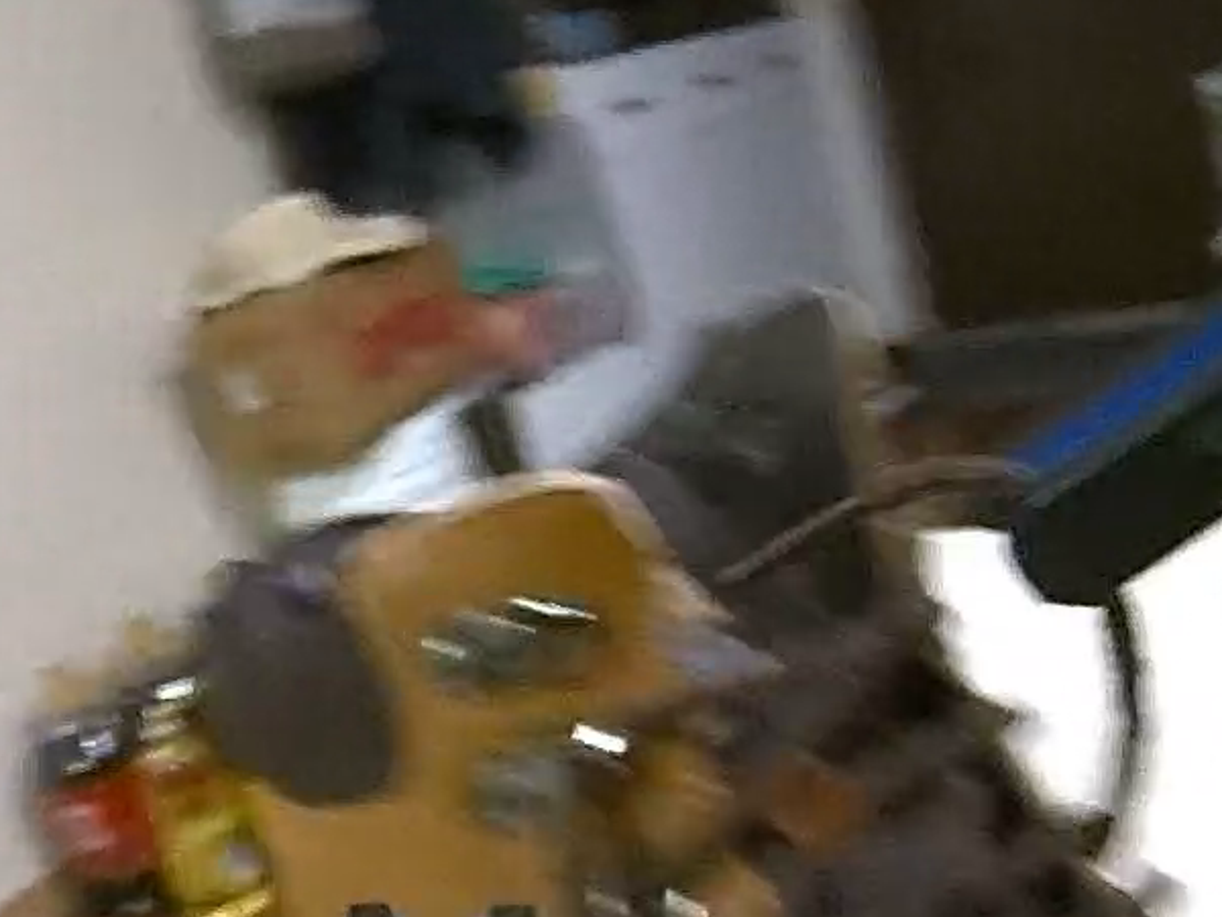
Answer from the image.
The actual length of the cardboard box at x=314, y=369 is close to 0.48m.
Edge to edge, the cardboard box at x=314, y=369 spans 0.26m.
In this image, the depth of the cardboard box at x=314, y=369 is roughly 2.19m.
